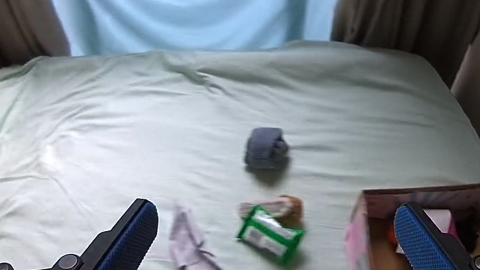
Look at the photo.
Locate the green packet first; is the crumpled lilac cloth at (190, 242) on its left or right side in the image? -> left
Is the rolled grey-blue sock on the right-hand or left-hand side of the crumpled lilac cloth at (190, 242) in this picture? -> right
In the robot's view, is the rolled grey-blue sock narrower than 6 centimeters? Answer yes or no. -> no
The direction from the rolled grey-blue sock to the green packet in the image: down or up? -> down
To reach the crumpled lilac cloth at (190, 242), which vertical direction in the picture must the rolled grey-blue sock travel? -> down
